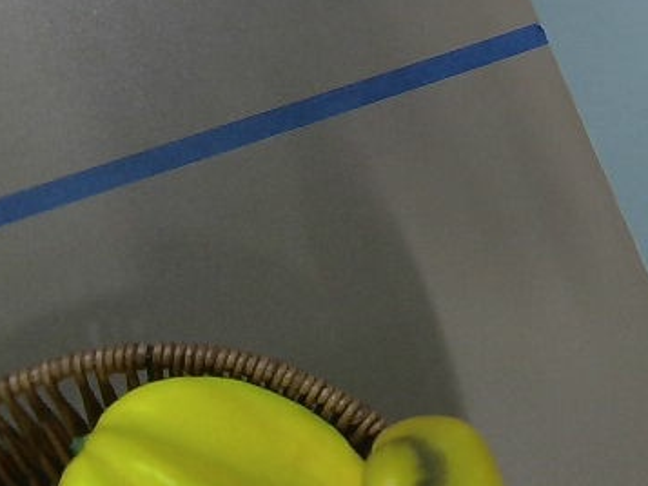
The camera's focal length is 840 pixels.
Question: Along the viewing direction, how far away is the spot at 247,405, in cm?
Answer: Roughly 25.8 cm

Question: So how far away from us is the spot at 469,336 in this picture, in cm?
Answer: Roughly 31.7 cm

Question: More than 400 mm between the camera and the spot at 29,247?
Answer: No

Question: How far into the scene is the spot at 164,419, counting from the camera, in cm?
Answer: Roughly 24.7 cm

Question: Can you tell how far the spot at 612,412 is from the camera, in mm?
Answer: Roughly 315 mm

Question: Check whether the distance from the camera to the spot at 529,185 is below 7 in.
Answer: No

